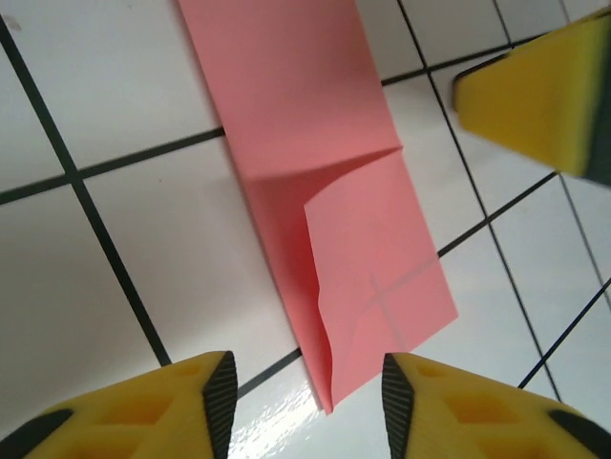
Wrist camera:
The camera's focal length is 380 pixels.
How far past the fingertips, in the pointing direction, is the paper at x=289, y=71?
12.7 cm

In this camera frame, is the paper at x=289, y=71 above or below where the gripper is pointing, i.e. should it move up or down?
up

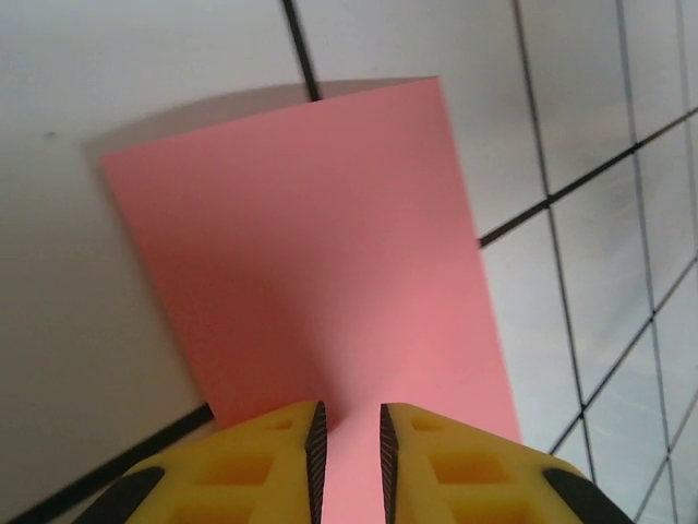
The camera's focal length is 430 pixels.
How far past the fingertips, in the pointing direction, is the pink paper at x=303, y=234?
2.0 cm

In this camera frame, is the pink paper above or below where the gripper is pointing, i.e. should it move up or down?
up

